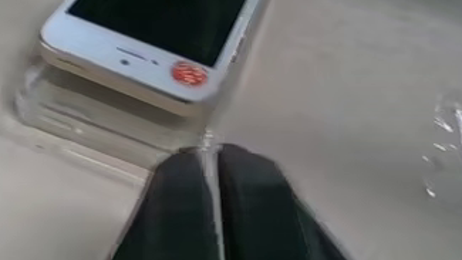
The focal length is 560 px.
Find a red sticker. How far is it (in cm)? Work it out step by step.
Pixel: (189, 74)
Edge pixels: (172, 68), (207, 80)
Span in pixels = √((207 - 172)² + (80 - 68)²) = 37 px
True span ≈ 1.1 cm
Depth = focal length · true span / span in pixels = 560 · 1.1 / 37 = 16.6 cm
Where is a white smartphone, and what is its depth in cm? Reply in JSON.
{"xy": [151, 27], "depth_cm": 17.2}
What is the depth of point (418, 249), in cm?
14.6
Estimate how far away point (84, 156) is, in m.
0.150
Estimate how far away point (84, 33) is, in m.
0.165
